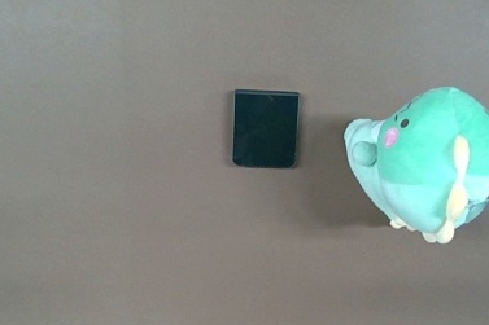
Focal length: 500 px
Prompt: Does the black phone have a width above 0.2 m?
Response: Nope

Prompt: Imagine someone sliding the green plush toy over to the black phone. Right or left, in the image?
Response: left

